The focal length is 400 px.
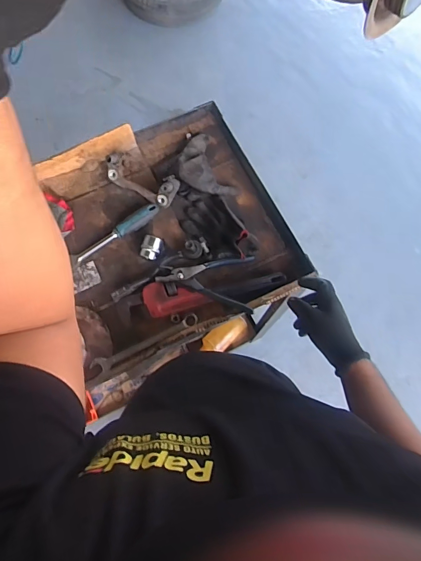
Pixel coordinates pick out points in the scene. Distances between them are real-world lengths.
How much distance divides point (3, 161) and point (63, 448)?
19.0 cm

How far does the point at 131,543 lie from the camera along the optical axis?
214 millimetres

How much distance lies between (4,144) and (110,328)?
602mm

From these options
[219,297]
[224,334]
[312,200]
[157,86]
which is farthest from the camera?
[157,86]

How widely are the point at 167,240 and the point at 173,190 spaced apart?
0.343 feet

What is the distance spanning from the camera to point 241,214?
2.813 feet

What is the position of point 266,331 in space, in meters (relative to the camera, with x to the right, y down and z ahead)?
(0.227, 0.207, 1.592)

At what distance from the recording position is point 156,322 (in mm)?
779

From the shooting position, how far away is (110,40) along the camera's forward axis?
6.734ft

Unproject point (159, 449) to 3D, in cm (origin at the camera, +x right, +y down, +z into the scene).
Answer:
(-3.7, 12.2, 28.5)

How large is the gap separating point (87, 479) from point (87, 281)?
0.601m

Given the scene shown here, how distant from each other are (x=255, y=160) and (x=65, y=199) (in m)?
1.290

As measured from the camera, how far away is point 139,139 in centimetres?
89.3

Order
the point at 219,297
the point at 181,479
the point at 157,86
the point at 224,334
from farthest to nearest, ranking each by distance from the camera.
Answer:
the point at 157,86 → the point at 224,334 → the point at 219,297 → the point at 181,479

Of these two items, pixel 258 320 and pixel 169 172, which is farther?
pixel 258 320

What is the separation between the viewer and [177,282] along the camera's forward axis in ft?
2.556

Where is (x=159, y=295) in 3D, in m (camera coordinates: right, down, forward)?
(-0.101, 0.030, 0.777)

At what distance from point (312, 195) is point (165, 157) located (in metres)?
1.150

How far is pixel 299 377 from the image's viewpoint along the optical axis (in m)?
1.599

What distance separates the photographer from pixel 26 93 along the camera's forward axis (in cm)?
154.9

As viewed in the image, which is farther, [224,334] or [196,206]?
[224,334]

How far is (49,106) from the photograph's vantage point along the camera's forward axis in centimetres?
163.8

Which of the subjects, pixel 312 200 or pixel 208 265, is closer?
pixel 208 265
